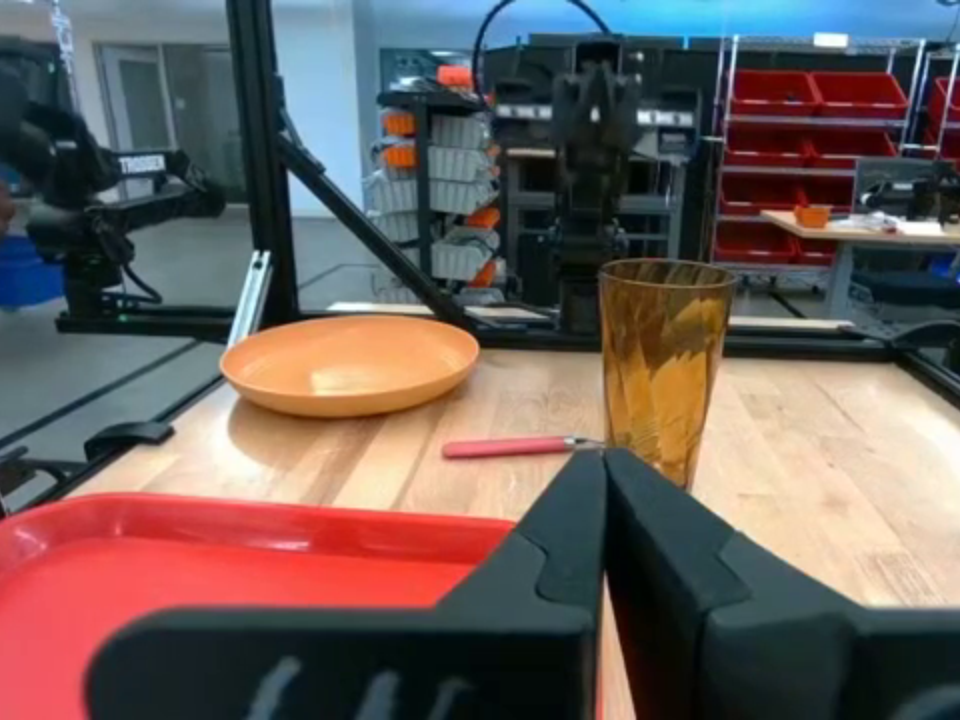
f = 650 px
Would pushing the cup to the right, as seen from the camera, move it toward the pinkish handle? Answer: no
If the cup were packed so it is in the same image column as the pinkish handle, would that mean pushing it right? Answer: no
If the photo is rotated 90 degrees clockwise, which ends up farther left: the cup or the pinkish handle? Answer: the pinkish handle
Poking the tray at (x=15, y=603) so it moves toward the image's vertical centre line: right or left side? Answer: left
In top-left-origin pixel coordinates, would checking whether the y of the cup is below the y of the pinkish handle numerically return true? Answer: yes
